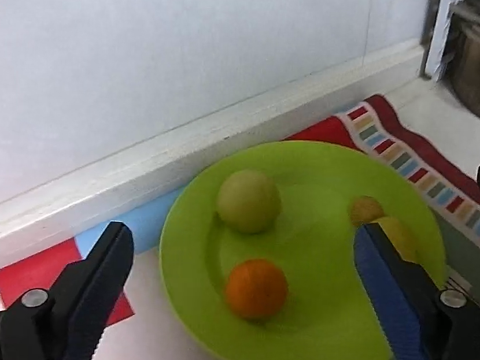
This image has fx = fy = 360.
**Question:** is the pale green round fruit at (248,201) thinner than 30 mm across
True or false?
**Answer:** False.

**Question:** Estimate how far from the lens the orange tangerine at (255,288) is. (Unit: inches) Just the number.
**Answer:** 8.2

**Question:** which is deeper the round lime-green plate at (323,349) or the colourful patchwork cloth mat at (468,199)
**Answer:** colourful patchwork cloth mat

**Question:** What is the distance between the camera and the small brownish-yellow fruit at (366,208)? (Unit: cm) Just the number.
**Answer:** 27.0

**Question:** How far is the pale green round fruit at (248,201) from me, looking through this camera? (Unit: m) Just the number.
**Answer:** 0.260

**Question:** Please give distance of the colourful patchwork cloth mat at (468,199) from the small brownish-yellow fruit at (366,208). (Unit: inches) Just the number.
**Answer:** 4.9

